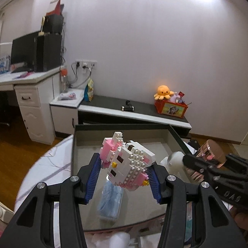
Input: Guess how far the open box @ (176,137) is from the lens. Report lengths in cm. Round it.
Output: 32 cm
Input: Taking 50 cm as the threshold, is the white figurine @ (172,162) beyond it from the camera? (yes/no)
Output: No
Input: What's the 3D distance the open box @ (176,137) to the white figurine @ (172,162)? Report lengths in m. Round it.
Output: 0.11 m
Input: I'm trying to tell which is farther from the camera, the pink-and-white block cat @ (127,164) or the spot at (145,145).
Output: The spot at (145,145)
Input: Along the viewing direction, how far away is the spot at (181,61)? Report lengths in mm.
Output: 1072 mm
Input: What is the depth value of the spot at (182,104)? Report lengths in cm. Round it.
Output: 118 cm
